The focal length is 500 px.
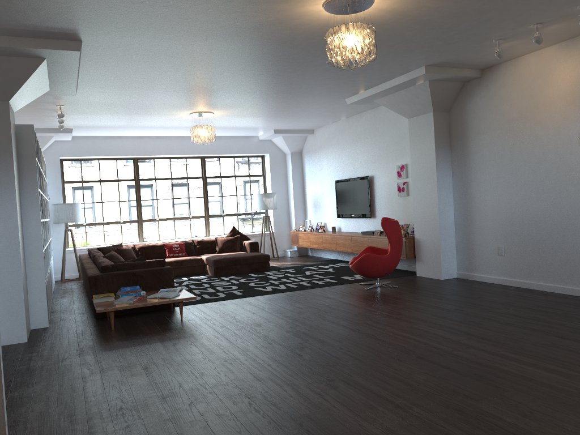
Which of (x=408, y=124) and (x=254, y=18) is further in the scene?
(x=408, y=124)

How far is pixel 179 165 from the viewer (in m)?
11.9

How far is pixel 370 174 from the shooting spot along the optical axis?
974cm

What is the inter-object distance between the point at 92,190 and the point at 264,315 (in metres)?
6.77

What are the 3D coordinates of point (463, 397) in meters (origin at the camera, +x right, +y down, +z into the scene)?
(1.09, 1.14, 3.17)

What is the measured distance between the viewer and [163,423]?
10.0 feet

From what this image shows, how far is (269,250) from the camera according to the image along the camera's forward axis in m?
12.4

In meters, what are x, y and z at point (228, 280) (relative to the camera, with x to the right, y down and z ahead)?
(-1.08, 1.11, 8.86)

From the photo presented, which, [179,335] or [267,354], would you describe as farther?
[179,335]

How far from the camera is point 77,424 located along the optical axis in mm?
3128

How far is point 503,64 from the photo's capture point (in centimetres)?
669

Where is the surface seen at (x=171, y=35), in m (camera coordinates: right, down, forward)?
(-1.14, -1.77, 4.87)

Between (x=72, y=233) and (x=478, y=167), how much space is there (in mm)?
7838

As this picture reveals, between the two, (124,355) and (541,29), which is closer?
(124,355)

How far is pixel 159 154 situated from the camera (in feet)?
37.1

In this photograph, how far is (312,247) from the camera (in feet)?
36.7

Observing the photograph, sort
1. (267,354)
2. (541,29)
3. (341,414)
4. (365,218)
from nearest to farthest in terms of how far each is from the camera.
(341,414) → (267,354) → (541,29) → (365,218)

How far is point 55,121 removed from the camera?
883 centimetres

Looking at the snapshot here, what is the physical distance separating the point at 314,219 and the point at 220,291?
472cm

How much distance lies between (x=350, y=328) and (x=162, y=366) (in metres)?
1.88

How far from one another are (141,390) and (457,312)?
11.2 feet

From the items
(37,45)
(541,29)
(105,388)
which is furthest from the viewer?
(541,29)

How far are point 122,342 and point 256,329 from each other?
1362mm
